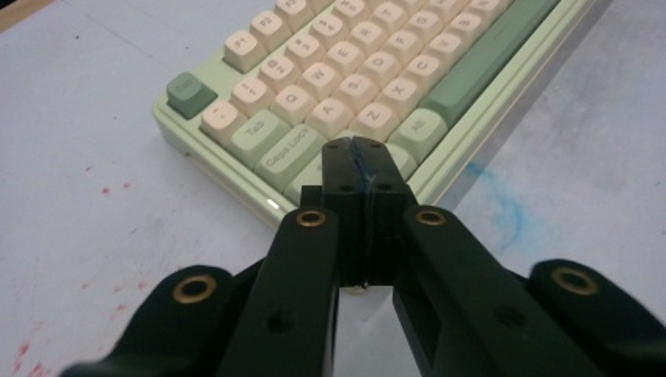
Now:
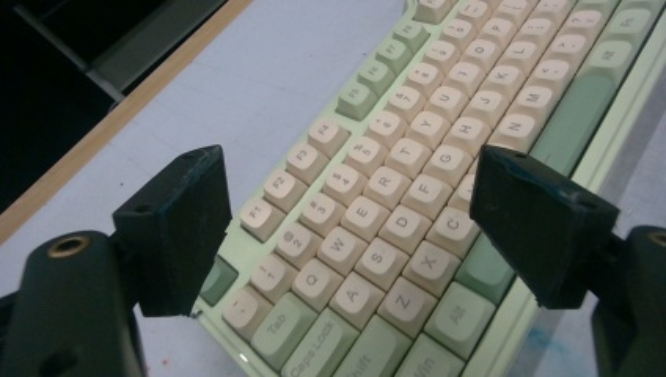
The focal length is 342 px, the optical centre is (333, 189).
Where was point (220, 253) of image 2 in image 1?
[199, 79]
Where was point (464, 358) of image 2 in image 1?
[419, 161]
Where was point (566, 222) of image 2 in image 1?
on the gripper
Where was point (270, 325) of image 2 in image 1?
[249, 129]
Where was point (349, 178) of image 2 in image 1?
[334, 25]
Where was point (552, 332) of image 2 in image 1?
[485, 165]
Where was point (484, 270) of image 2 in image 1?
[444, 97]
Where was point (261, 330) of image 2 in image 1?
[239, 132]
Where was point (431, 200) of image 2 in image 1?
[405, 48]
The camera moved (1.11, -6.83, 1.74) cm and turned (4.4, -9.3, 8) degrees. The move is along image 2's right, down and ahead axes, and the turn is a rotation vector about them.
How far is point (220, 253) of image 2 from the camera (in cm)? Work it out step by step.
In image 1: (199, 79)
Lens distortion: small
With the camera's turn undone = (199, 79) rotated by (-4.4, 9.3, -8) degrees = (250, 127)
Shift in y = 127 − 253 = -126 px
Pixels from centre = 127 − 189 = -62 px
Depth = (focal length × move down − pixels from centre × move ahead) ÷ shift = (342 × (-6.83) − (-62) × 1.74) ÷ (-126) = (-2335.86 − (-107.88)) ÷ (-126) = -2227.98 ÷ (-126) = 17.7 cm
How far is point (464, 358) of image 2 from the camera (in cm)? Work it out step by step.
In image 1: (419, 161)
Lens distortion: small
With the camera's turn undone = (419, 161) rotated by (-4.4, 9.3, -8) degrees = (477, 170)
Shift in y = 170 − 358 = -188 px
Pixels from centre = 170 − 189 = -19 px
Depth = (focal length × move down − pixels from centre × move ahead) ÷ shift = (342 × (-6.83) − (-19) × 1.74) ÷ (-188) = (-2335.86 − (-33.06)) ÷ (-188) = -2302.8 ÷ (-188) = 12.2 cm
